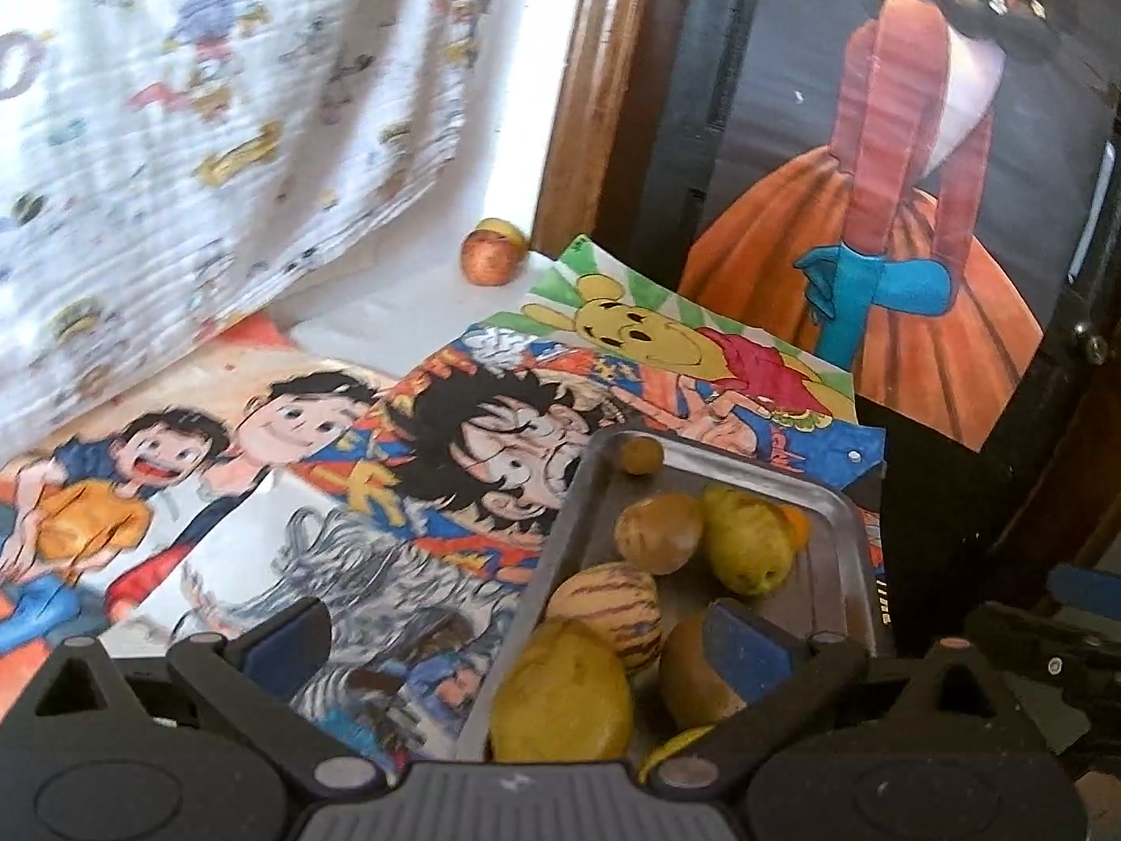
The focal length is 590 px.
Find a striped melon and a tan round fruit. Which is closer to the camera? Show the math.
Striped melon: at (614, 595), depth ≈ 23.6 cm
Tan round fruit: at (658, 535), depth ≈ 29.1 cm
Depths: 23.6 < 29.1
Closer to the camera: striped melon
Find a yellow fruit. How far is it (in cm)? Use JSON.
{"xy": [566, 702], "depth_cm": 18.8}
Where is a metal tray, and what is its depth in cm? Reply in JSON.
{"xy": [828, 591], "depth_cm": 31.6}
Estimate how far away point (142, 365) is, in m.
0.310
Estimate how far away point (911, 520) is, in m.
0.870
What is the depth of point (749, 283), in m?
0.809
